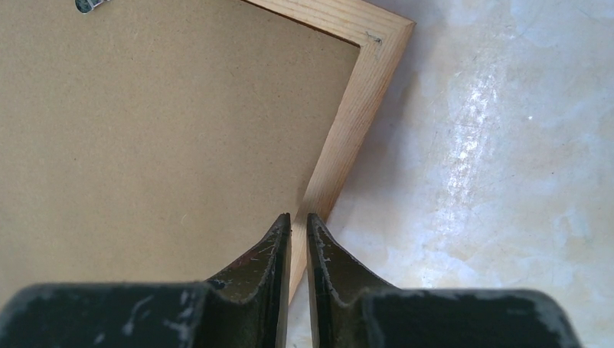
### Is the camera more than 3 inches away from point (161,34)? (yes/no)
yes

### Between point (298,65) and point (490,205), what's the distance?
104 millimetres

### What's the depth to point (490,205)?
145 millimetres

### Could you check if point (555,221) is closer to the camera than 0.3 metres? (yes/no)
yes

